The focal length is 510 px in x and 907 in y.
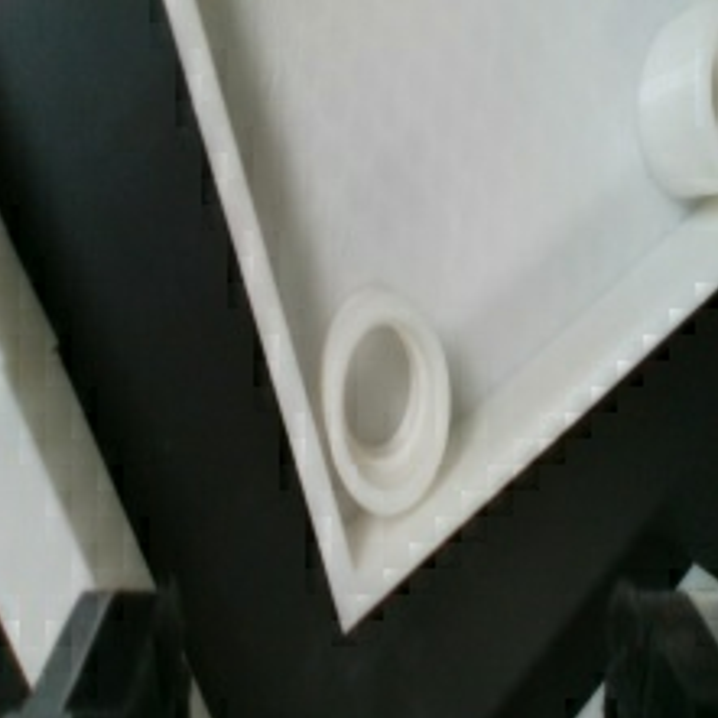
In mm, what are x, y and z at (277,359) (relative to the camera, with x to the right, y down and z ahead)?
(-21, 0, 130)

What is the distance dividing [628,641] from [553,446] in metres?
0.10

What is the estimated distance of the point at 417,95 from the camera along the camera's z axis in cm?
15.7

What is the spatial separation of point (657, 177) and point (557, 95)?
3.6 centimetres

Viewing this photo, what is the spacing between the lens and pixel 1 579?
12.6 cm

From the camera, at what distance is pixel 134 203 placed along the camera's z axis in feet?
0.49

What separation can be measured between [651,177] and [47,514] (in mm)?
185

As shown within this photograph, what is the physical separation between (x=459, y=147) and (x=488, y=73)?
0.02 meters

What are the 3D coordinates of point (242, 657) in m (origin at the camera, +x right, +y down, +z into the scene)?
(-0.036, 0.052, 0.160)

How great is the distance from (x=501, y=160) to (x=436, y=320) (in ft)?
0.12

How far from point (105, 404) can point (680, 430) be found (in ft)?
0.61

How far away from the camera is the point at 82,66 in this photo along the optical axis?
0.473 ft

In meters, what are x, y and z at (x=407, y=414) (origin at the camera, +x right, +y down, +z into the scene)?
(0.015, 0.010, 0.159)

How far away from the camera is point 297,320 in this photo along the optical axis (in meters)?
0.16

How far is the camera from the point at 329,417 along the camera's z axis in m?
0.14

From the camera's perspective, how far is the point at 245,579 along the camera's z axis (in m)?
0.16

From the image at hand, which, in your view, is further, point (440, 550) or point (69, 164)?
point (440, 550)

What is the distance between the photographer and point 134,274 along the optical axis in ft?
0.49

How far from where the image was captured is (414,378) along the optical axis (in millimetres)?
155
